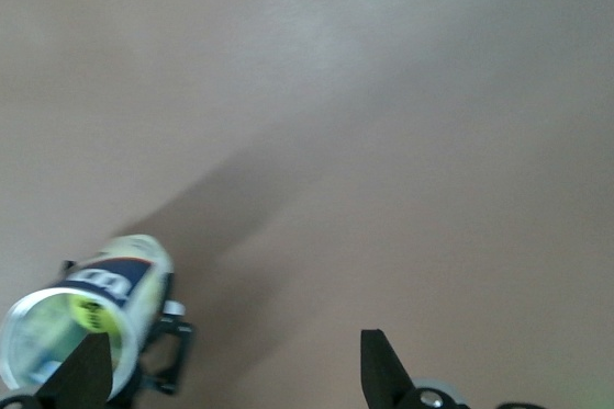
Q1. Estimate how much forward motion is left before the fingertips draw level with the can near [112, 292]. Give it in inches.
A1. Still 4.6 in.

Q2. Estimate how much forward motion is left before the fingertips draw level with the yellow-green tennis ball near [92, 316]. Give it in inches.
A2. Still 5.6 in.

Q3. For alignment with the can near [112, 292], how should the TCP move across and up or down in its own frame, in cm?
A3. The alignment correction needed for the can near [112, 292] in the gripper's frame is 8.9 cm left and 2.6 cm down.

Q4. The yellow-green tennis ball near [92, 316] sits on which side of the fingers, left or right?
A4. Confirmed: left.

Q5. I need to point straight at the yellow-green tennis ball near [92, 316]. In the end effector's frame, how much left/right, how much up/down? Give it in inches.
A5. It's 4.5 in left and 2.1 in down in the gripper's frame.

